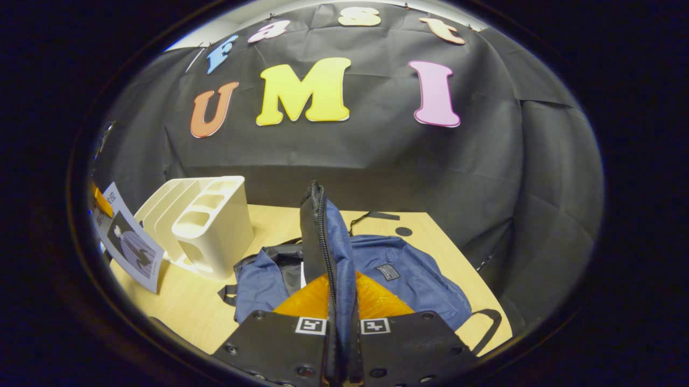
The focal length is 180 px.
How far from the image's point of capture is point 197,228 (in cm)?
29.1

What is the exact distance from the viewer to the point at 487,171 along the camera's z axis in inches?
19.19

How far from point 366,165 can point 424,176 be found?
0.685 feet

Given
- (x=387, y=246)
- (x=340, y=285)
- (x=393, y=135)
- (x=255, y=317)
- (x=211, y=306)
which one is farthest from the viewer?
(x=393, y=135)

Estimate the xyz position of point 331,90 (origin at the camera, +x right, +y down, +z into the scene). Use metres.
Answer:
(-0.034, -0.461, 0.468)

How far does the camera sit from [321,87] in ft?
1.535

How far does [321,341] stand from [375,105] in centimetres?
61.8

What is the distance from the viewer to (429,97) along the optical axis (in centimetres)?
40.7

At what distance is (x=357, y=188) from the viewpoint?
0.602 m

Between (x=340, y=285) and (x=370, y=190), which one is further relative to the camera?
(x=370, y=190)

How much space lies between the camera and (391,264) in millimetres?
339

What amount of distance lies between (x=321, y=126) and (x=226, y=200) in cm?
40.6

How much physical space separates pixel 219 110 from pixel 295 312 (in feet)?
2.877

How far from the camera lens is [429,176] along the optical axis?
553 mm

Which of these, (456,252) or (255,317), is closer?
(255,317)

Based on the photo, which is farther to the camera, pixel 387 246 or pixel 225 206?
pixel 387 246

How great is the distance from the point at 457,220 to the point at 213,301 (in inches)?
32.57

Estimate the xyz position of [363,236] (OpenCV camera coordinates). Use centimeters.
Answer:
(5.1, 6.9, 40.5)

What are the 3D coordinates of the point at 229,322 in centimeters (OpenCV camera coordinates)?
(-19.9, 22.6, 19.7)

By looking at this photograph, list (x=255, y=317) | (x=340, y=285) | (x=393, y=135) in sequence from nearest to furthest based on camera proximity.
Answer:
(x=255, y=317) < (x=340, y=285) < (x=393, y=135)

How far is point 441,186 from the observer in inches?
22.26

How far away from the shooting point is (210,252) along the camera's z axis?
9.71 inches

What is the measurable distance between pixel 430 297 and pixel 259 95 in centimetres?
85.9
